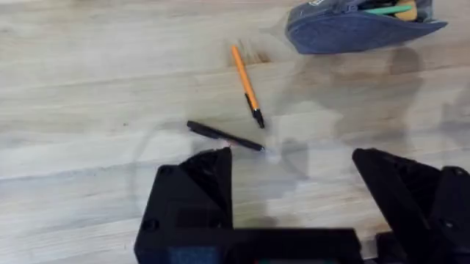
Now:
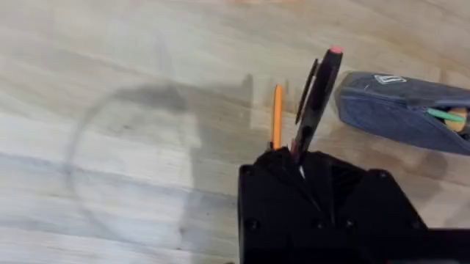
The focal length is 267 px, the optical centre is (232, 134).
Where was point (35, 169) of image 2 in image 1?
[70, 179]
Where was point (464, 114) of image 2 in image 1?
[413, 2]
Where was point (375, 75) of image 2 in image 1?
[309, 2]
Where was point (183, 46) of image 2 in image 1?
[144, 44]
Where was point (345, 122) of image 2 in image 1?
[303, 53]
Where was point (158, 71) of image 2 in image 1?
[133, 71]
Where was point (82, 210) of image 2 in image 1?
[115, 200]
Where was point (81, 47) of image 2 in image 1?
[69, 75]
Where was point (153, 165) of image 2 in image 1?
[156, 146]
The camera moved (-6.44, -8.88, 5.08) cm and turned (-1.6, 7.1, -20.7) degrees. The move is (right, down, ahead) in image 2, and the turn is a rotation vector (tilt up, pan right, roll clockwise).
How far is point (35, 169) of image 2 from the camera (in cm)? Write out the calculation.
Match in image 1: (70, 179)
Lens distortion: small
With the camera's turn undone = (70, 179) rotated by (1.6, -7.1, 20.7) degrees = (17, 104)
Shift in y = 104 - 169 = -65 px
Pixels from centre = 104 - 134 = -30 px
Depth = (focal length * move down - pixels from centre * move ahead) / shift = (267 * (-8.88) - (-30) * 5.08) / (-65) = (-2370.96 - (-152.4)) / (-65) = -2218.56 / (-65) = 34.1 cm
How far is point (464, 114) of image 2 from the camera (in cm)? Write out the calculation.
Match in image 1: (413, 2)
Lens distortion: small
With the camera's turn undone = (413, 2) rotated by (1.6, -7.1, 20.7) degrees = (403, 66)
Shift in x = 403 - 464 = -61 px
Pixels from centre = 403 - 232 = 171 px
Depth = (focal length * move right - pixels from centre * move ahead) / shift = (267 * (-6.44) - 171 * 5.08) / (-61) = (-1719.48 - 868.68) / (-61) = -2588.16 / (-61) = 42.4 cm
